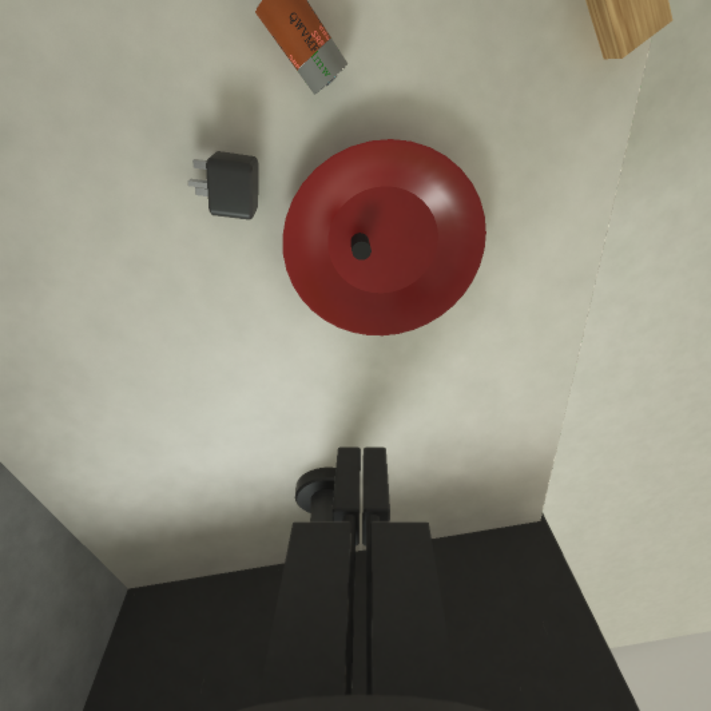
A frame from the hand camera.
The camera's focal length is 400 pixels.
| the battery at pixel column 301, row 35 lateral side relative to the gripper | left |
| the charger at pixel column 229, row 185 lateral side relative to the gripper | left |
| the block at pixel column 624, row 3 lateral side relative to the gripper | right |
| the plate at pixel column 401, row 229 lateral side relative to the gripper | right |
| pixel column 382, row 74 lateral side relative to the gripper | right |
| pixel column 191, row 269 lateral side relative to the gripper | left |
| pixel column 122, row 206 left/right of gripper | left |
| TCP vertical move in camera frame for the battery at pixel column 301, row 35 | up |
